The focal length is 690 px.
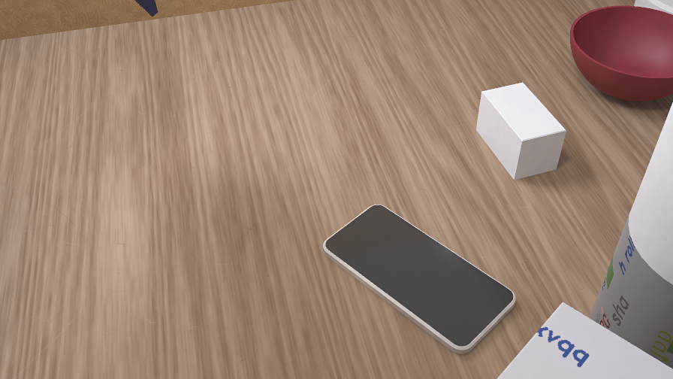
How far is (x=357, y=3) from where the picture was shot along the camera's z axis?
2.795 ft

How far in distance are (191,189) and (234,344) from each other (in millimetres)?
173

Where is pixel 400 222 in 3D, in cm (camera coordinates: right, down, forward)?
(5.3, 2.7, 57.4)

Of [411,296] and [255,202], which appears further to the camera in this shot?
[255,202]

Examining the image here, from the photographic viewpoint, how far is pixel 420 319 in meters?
0.50

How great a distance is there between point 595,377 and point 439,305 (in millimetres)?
271

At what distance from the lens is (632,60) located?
29.08 inches

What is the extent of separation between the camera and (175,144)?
2.182ft

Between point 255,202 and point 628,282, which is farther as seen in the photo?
point 255,202

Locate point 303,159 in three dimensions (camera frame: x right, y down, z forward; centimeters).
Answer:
(-3.1, -2.8, 64.5)

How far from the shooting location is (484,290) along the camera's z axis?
20.51 inches

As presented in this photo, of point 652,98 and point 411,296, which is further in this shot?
point 652,98

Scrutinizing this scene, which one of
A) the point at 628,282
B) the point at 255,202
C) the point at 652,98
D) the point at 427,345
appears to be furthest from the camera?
the point at 652,98

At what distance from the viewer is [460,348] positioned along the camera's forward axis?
19.14 inches

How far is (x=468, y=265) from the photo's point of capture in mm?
539

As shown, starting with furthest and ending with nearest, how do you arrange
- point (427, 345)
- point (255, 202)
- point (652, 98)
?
point (652, 98), point (255, 202), point (427, 345)

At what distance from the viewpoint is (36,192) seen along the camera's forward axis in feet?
2.04

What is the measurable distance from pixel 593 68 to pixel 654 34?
4.77 inches

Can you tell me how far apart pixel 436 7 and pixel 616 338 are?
0.65 metres

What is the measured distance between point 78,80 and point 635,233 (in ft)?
1.96

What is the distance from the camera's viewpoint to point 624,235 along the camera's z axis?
0.37 metres

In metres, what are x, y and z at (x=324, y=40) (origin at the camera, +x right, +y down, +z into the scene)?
(-0.014, -0.170, 0.792)

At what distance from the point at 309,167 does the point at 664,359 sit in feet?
1.16
